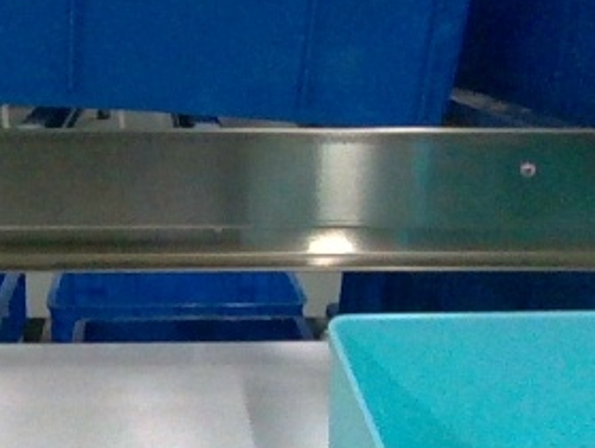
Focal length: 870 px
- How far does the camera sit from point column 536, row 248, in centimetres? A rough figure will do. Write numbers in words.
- sixty-two centimetres
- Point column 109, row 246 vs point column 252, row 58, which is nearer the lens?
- point column 109, row 246
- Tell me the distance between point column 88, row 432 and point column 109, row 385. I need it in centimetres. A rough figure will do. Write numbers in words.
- six centimetres
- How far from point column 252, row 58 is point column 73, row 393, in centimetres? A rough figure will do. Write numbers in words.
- thirty centimetres
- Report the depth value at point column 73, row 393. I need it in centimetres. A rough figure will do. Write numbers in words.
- fifty-eight centimetres
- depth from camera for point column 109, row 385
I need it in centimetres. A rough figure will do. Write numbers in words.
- fifty-nine centimetres
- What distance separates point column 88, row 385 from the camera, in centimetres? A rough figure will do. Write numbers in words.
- fifty-nine centimetres
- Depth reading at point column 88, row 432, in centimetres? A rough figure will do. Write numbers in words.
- fifty-four centimetres
